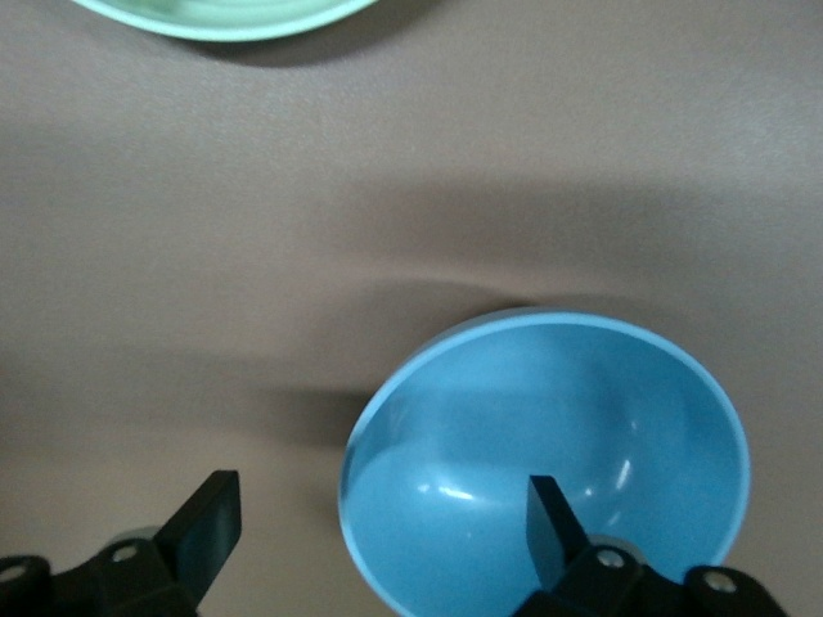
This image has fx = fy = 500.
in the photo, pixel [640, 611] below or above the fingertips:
below
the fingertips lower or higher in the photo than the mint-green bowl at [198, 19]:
lower
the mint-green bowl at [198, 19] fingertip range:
0.17 meters
